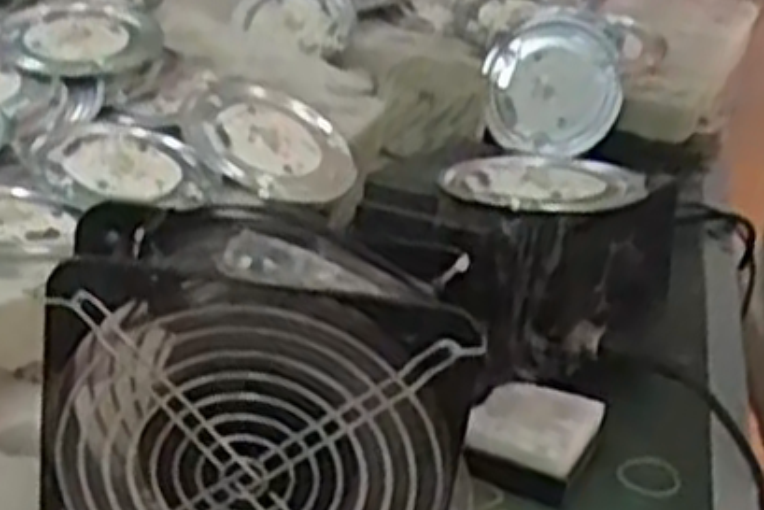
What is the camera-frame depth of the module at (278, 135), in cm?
75.3
